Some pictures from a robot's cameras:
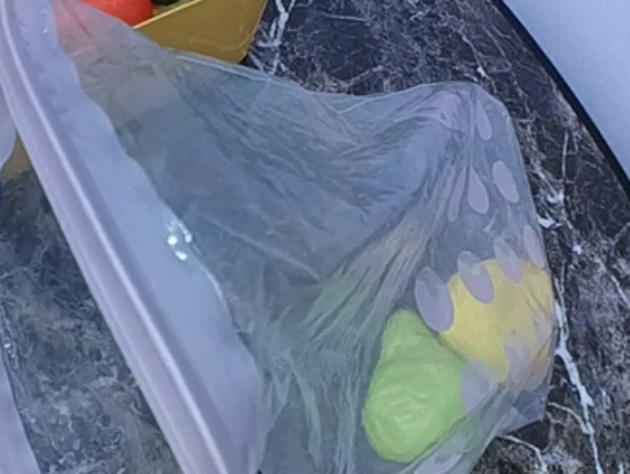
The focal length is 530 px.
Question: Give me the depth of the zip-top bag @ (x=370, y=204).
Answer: 0.320 meters

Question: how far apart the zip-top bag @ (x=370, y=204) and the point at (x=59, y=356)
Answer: 0.209 meters

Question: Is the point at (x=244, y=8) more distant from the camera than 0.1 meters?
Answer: Yep

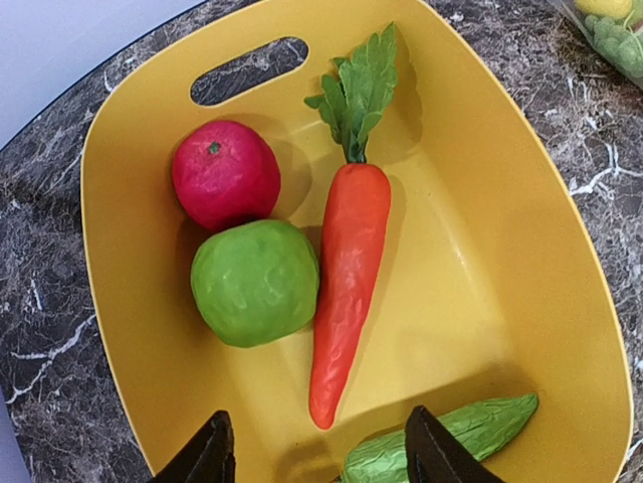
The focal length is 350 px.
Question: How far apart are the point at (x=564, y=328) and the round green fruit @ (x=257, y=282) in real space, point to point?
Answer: 0.161 meters

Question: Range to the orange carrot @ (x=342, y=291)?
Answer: 0.203 meters

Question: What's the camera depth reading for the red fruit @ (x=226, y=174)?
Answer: 0.199 meters

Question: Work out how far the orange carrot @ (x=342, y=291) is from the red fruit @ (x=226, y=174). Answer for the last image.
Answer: 0.098 meters

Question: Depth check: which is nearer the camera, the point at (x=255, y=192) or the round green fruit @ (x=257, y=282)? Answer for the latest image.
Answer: The round green fruit @ (x=257, y=282)

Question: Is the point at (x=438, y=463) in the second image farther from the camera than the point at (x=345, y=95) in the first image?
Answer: Nope

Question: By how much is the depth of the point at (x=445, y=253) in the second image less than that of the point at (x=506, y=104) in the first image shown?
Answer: 0.178 meters

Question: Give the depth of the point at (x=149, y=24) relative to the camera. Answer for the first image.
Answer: 0.237 meters

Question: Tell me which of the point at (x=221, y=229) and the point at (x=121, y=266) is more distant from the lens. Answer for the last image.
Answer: The point at (x=221, y=229)

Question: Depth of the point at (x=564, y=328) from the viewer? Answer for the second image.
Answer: 0.139 meters

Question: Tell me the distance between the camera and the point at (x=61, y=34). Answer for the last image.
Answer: 0.291 meters

